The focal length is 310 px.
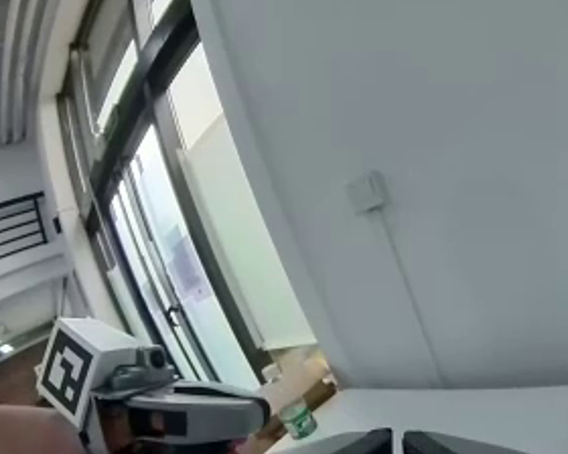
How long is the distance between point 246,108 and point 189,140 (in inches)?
38.14

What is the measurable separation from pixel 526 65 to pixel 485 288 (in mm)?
453

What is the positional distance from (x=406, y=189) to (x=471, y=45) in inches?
12.76

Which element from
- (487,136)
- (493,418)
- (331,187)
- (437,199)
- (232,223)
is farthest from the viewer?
(232,223)

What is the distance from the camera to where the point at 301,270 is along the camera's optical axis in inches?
34.59

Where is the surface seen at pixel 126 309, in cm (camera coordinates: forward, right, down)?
(322.8, -167.7, 79.1)

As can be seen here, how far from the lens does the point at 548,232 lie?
0.423 m

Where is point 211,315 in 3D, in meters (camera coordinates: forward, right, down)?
(1.928, -0.460, 0.528)

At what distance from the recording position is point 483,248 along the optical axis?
1.714ft

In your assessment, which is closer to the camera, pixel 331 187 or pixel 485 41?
pixel 485 41

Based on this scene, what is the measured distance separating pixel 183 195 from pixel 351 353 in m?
1.300

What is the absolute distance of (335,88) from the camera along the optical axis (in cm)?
71.9

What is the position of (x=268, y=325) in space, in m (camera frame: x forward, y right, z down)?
(1.593, -0.094, 0.504)

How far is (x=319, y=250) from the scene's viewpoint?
2.721 feet

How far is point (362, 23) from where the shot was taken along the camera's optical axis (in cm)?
64.3

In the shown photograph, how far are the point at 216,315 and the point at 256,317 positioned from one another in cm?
35.4

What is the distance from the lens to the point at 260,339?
167.1 centimetres

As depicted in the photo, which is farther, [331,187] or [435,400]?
[331,187]

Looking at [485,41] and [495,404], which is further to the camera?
[485,41]

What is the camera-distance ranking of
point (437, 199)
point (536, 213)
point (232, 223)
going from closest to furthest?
point (536, 213)
point (437, 199)
point (232, 223)

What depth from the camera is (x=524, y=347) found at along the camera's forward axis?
473mm

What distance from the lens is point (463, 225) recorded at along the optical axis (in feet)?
1.802

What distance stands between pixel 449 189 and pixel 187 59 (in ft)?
5.409
